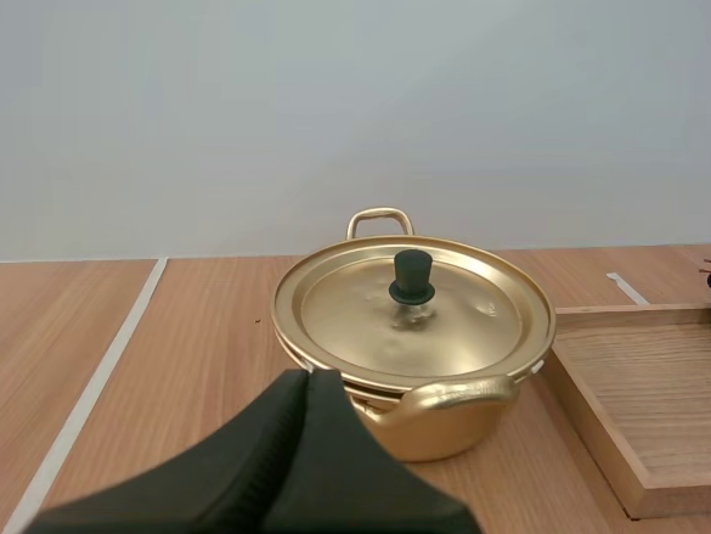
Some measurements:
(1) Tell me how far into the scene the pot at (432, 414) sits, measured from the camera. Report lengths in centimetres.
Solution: 19.8 cm.
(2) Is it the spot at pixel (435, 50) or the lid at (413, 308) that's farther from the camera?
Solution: The spot at pixel (435, 50).
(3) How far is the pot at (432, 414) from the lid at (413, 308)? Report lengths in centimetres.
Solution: 8.6 cm.
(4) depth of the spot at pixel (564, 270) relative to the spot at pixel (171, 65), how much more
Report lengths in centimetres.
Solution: 7.6 cm.
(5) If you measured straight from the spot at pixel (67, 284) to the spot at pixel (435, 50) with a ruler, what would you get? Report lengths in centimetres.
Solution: 39.6 cm.
